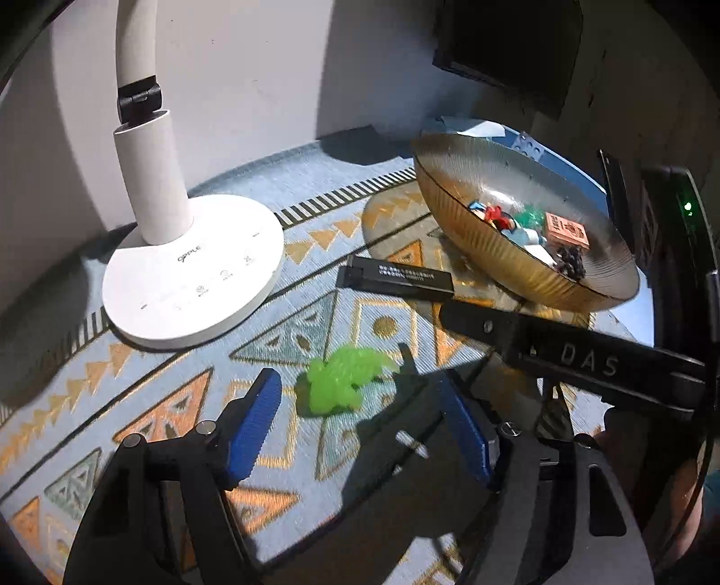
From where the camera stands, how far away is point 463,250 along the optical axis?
19.5cm

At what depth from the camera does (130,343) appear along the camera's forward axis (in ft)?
0.462

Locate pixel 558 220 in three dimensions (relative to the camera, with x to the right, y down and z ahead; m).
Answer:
(0.232, -0.093, 0.249)

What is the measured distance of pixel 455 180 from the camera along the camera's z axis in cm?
29.8

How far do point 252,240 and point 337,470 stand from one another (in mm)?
162

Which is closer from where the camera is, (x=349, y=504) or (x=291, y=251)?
(x=349, y=504)

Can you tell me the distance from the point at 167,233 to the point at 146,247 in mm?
24

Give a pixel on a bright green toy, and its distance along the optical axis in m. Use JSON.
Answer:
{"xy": [344, 383], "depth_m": 0.152}

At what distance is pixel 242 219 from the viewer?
0.204 m

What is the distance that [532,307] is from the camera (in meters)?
0.212

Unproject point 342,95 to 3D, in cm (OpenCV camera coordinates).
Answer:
(-1.9, -26.1, 28.1)

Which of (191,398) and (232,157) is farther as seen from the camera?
(232,157)

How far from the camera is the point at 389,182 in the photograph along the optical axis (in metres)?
0.310

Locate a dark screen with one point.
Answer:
(508,45)

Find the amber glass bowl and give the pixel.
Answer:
[454, 180]

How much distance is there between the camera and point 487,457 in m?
0.063

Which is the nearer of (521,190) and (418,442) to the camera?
(418,442)

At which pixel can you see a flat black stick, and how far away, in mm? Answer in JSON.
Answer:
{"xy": [396, 279], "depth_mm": 193}

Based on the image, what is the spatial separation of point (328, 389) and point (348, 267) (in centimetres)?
8.6

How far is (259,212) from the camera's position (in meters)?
0.213

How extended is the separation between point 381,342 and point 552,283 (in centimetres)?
11.7
